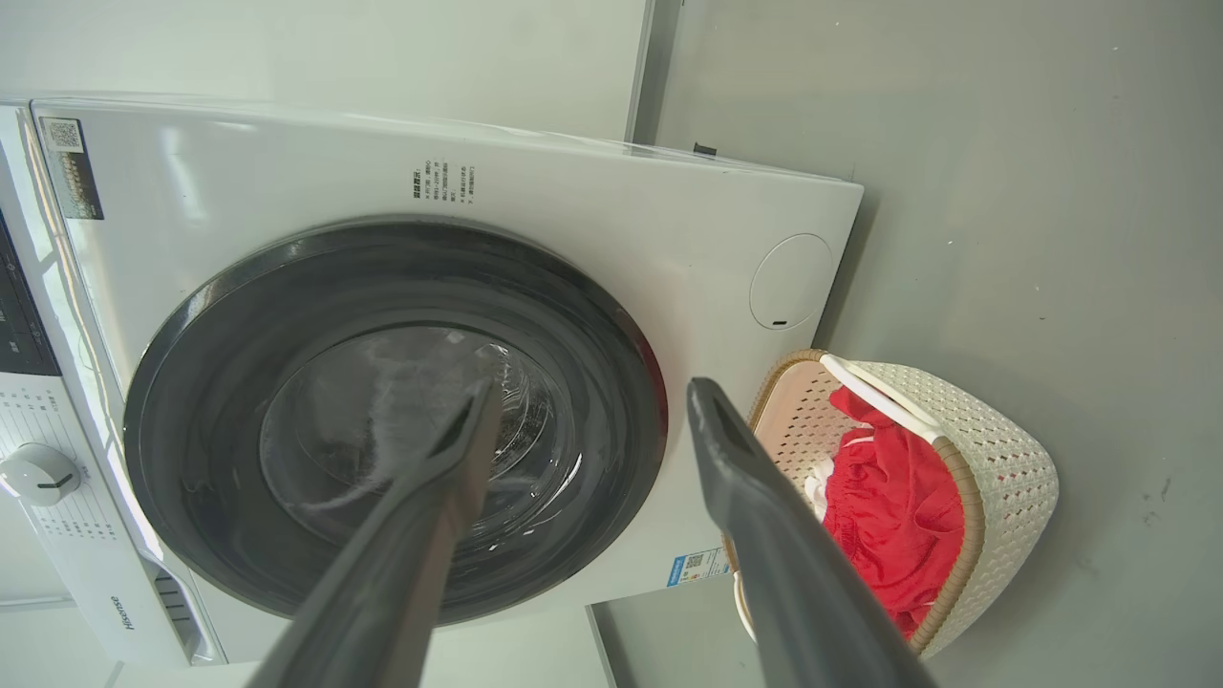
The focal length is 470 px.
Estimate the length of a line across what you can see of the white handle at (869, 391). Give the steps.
Physical size ≈ 10.2 cm
Edges: (821, 358), (936, 438)
Apparent size = √((936 − 821)² + (438 − 358)²) = 140 px
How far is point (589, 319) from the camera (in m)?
0.43
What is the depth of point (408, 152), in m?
0.35
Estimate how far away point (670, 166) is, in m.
0.41
